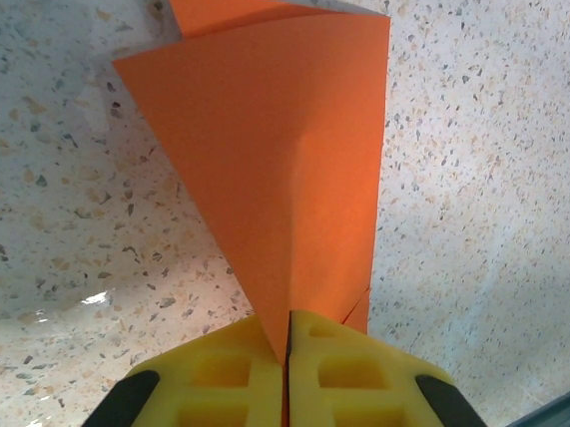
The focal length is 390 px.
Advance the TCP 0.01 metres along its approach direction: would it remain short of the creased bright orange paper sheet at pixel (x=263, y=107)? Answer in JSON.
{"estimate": true}
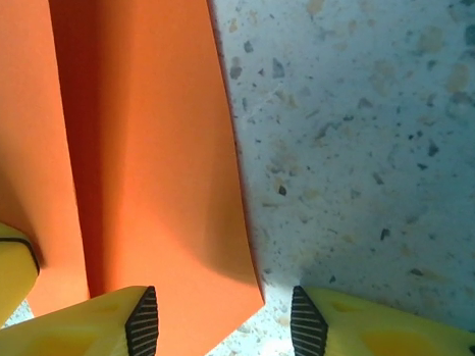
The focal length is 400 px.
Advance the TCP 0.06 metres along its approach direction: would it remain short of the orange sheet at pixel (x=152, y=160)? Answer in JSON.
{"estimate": false}
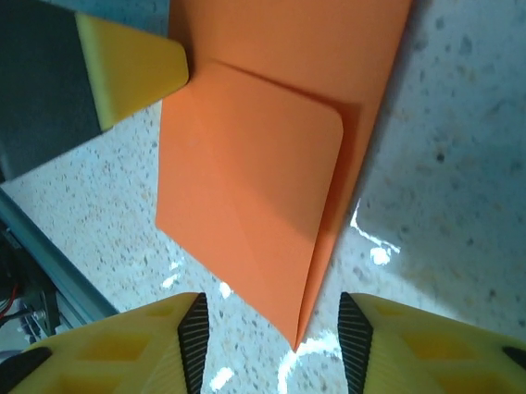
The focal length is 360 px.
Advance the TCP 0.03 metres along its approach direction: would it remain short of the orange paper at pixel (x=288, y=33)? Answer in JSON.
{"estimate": true}
